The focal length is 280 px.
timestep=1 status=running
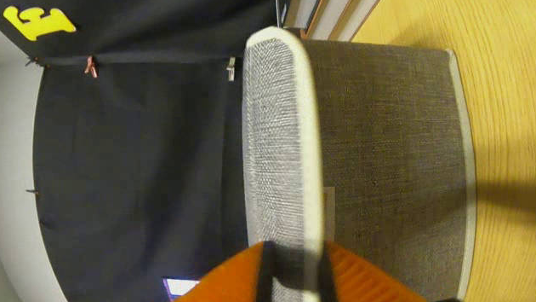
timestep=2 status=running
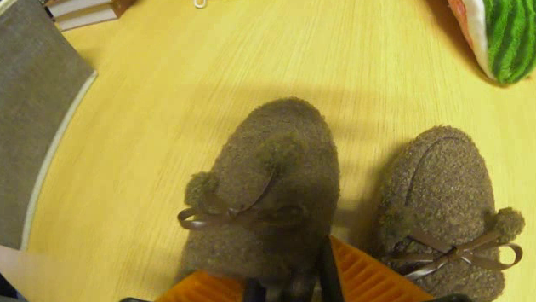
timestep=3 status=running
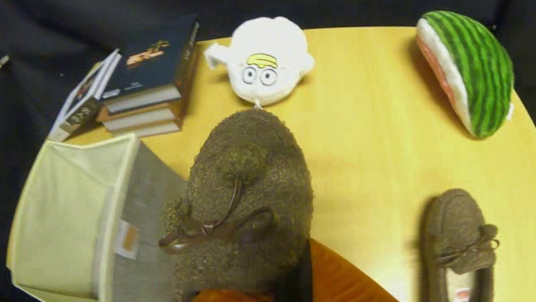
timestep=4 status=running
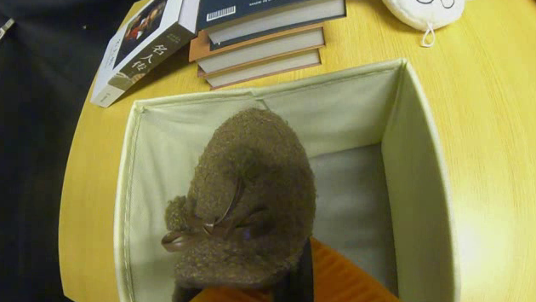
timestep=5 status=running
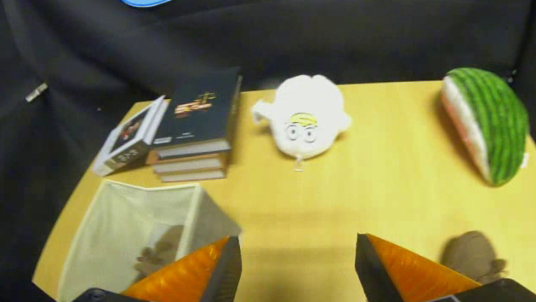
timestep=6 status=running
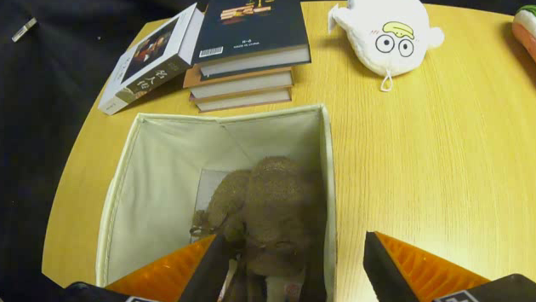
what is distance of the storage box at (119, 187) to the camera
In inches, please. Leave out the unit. 9.2
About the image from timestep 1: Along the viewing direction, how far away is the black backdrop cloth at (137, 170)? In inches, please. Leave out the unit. 44.8
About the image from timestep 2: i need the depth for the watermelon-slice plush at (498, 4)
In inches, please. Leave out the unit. 6.3
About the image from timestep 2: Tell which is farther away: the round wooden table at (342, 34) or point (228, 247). round wooden table at (342, 34)
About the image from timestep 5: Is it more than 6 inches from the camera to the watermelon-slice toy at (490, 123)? yes
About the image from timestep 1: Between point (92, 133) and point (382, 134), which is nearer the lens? point (382, 134)
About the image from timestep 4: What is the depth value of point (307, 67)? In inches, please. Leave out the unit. 13.8
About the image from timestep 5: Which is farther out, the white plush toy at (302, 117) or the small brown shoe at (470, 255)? white plush toy
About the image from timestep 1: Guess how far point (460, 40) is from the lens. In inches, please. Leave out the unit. 7.3
